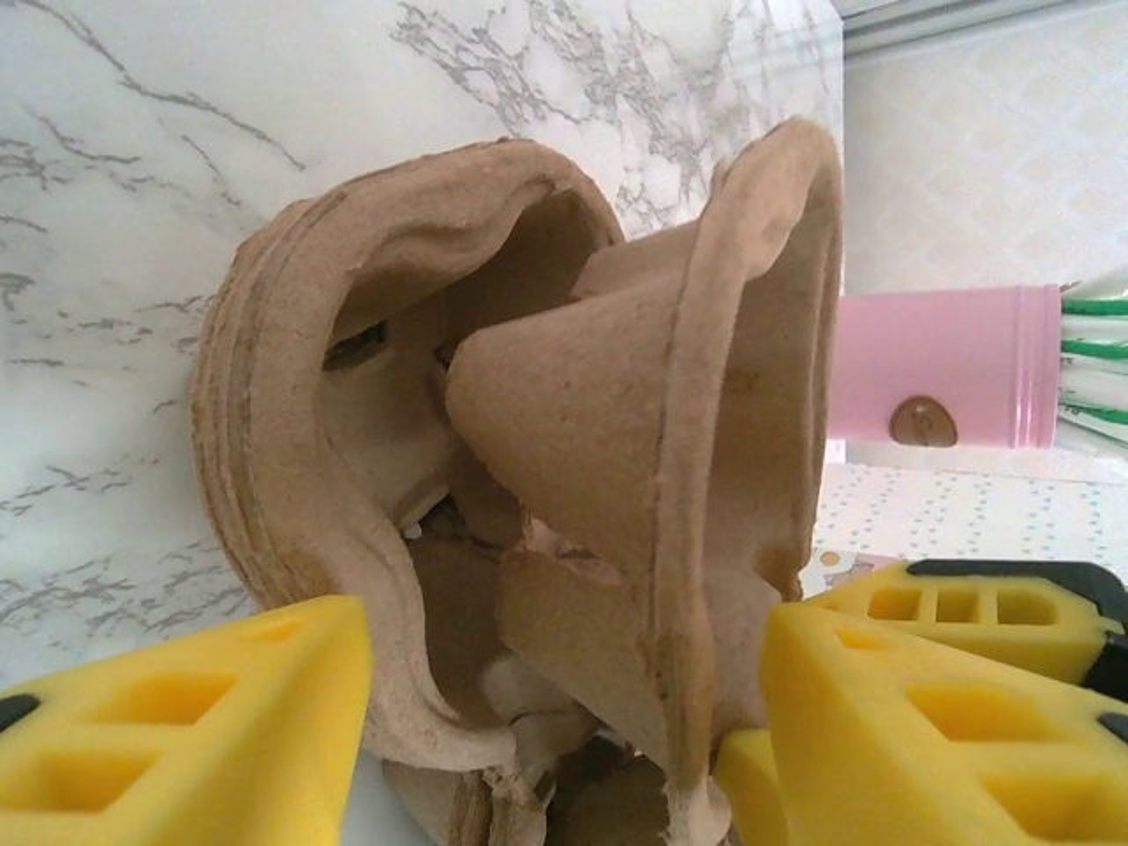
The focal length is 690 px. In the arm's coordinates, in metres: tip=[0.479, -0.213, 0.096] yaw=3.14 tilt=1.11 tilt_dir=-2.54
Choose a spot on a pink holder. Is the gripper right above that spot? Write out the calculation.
Pink holder: pixel (938, 369)
Going straight down, the gripper lands at: (568, 635)
Offset right in the image ≈ 0.400 m
Offset up in the image ≈ 0.068 m
Image right, in the arm's axes = (cos(yaw), sin(yaw)) = (cos(3.14), sin(3.14)) = (-1.000, 0.002)
Image up, in the arm's axes = (-sin(yaw), cos(yaw)) = (-0.002, -1.000)
Move = offset right × image right + offset up × image up = 0.400 × (-1.000, 0.002) + 0.068 × (-0.002, -1.000) = (-0.400, -0.067) m
Goal = tip + move = (0.479, -0.213) + (-0.400, -0.067) = (0.079, -0.280) m
Distance to move = √((-0.400)² + (-0.067)²) = 0.406 m
Lined up (within 0.02 m)? 0.406 ≥ 0.02, so no
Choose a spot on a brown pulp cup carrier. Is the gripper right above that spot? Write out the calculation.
Brown pulp cup carrier: pixel (631, 388)
Going straight down, the gripper lands at: (568, 635)
Offset right in the image ≈ -0.016 m (measured in the arm's xy plane; from this camera angle, the point appears right of the landing spot)
Offset up in the image ≈ 0.033 m
Image right, in the arm's axes = (cos(yaw), sin(yaw)) = (cos(3.14), sin(3.14)) = (-1.000, 0.002)
Image up, in the arm's axes = (-sin(yaw), cos(yaw)) = (-0.002, -1.000)
Move = offset right × image right + offset up × image up = -0.016 × (-1.000, 0.002) + 0.033 × (-0.002, -1.000) = (0.016, -0.033) m
Goal = tip + move = (0.479, -0.213) + (0.016, -0.033) = (0.495, -0.246) m
Distance to move = √(0.016² + (-0.033)²) = 0.037 m
Lined up (within 0.02 m)? 0.037 ≥ 0.02, so no
